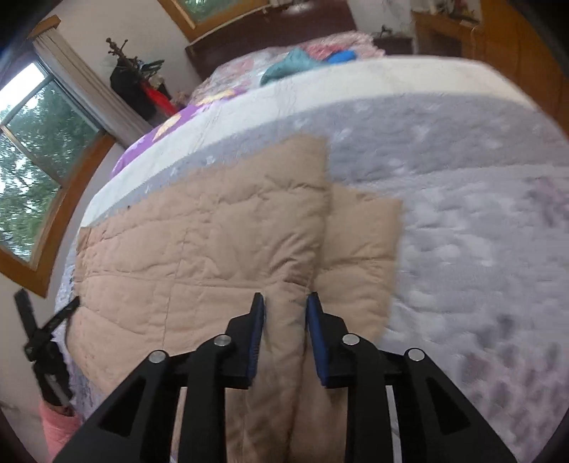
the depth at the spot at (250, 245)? around 14.1 centimeters
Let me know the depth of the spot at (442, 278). around 11.8 centimeters
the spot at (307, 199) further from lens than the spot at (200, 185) no
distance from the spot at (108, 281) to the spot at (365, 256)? around 26.1 centimeters
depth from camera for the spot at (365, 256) around 12.0 centimeters
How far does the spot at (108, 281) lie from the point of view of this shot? around 18.6 centimeters
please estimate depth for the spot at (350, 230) around 13.0 centimeters
